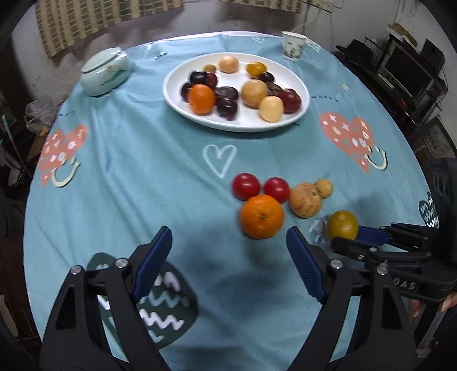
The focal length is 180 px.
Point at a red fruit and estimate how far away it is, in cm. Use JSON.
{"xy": [276, 187], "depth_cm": 18.9}
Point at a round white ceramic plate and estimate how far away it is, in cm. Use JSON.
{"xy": [248, 120], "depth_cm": 25.3}
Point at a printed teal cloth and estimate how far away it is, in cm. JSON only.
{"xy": [229, 302], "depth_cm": 15.0}
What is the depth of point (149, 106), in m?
0.267
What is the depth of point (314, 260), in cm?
7.9
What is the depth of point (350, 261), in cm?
17.1
